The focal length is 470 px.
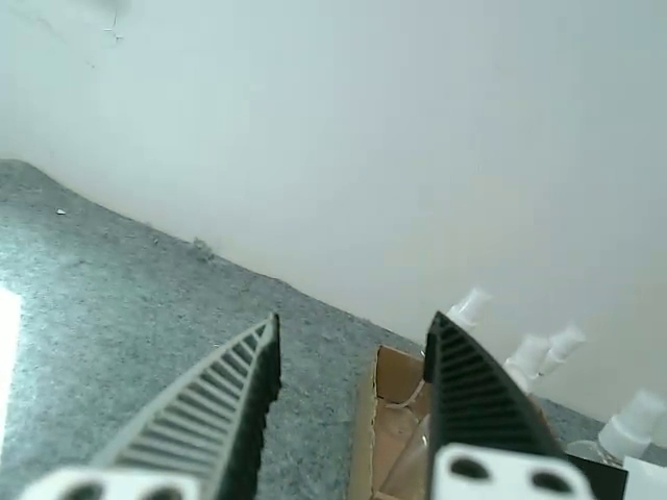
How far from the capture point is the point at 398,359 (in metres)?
0.50

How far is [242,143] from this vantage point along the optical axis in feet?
1.84

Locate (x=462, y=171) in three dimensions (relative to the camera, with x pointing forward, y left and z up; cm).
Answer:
(51.4, -14.1, 9.1)

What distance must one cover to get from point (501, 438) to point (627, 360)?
58.4 centimetres

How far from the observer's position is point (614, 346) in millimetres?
560

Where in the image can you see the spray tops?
(468,304)

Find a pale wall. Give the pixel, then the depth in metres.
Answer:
(344, 136), 0.529 metres

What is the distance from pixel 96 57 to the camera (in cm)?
55.8

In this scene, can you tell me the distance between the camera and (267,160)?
564mm

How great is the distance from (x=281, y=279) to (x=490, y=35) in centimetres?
37.2

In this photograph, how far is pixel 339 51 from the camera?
49.4 cm

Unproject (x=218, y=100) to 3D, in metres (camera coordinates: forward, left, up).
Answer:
(0.546, 0.133, 0.179)

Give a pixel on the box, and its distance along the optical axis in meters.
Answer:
(391,376), 0.506 meters

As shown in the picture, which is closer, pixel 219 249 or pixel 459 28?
pixel 459 28

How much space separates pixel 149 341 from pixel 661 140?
53.7 cm

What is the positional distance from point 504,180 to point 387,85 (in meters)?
0.16

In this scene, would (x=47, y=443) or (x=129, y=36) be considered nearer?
(x=47, y=443)

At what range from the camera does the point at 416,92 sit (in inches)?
19.37

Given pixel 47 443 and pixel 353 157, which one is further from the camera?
pixel 353 157

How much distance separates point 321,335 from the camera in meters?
0.57
